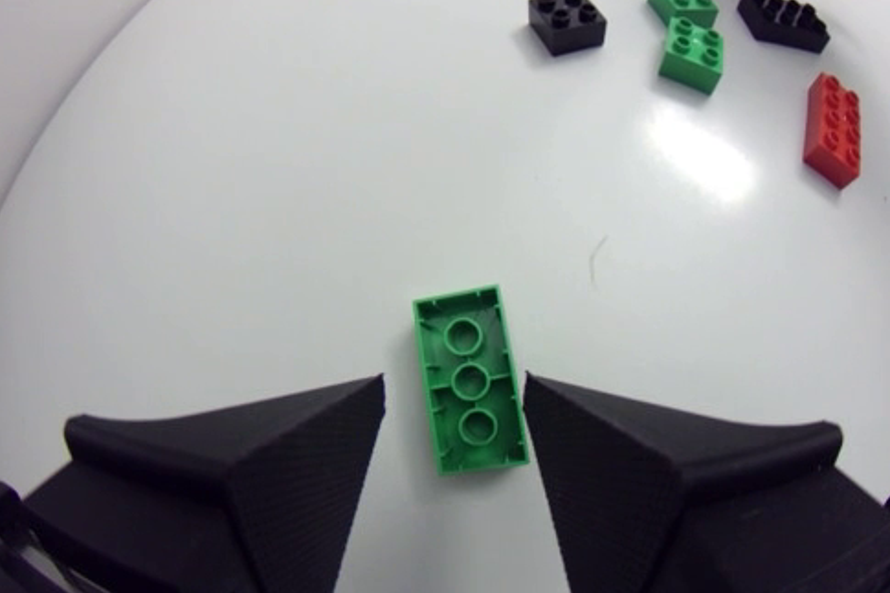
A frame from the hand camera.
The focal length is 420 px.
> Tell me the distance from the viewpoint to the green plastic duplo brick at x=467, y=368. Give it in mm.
143
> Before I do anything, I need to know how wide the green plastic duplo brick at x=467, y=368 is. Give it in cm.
3
